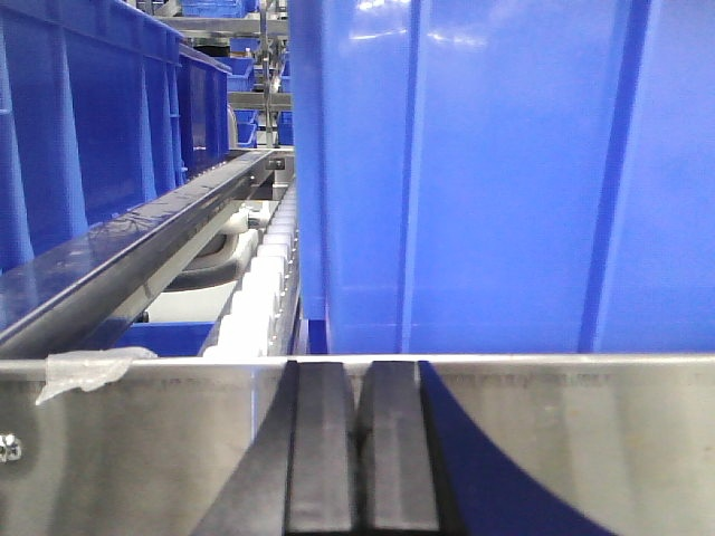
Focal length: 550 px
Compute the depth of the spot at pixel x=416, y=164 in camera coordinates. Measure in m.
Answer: about 0.188m
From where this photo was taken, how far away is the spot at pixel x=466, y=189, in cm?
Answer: about 19.0cm
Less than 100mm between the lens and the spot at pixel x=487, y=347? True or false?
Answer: false
